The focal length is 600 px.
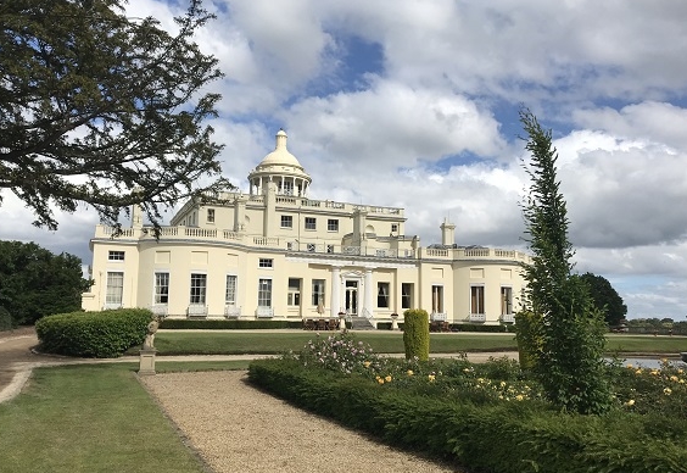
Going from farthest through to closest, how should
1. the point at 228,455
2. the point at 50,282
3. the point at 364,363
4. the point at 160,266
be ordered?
1. the point at 160,266
2. the point at 50,282
3. the point at 364,363
4. the point at 228,455

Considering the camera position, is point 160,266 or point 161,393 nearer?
point 161,393

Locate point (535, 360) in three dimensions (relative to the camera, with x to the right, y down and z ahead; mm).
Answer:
(2344, 1510, 7410)

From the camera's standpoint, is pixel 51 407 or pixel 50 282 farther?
pixel 50 282

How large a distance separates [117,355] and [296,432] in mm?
14715

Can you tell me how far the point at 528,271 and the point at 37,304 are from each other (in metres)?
31.0

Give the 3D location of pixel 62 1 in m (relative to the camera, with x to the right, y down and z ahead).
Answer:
(-5.85, -4.88, 12.43)

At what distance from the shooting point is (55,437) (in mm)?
8321

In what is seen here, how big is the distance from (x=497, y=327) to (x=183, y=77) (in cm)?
3379

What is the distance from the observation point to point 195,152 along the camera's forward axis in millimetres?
15393

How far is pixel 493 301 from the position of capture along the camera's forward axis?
44.9 metres

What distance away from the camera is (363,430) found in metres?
9.24

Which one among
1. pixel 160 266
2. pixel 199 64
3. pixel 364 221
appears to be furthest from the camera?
pixel 364 221

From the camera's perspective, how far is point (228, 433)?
8997 mm

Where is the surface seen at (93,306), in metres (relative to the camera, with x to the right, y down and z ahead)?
(-15.86, 4.44, 38.07)

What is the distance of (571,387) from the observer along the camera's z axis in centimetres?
691

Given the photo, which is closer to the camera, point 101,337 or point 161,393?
point 161,393

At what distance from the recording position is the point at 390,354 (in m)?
24.7

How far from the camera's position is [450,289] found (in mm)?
46496

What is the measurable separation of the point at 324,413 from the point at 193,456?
3.64 m

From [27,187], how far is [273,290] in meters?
29.1

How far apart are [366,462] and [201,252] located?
32.7m

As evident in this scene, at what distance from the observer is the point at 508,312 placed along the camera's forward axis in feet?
147
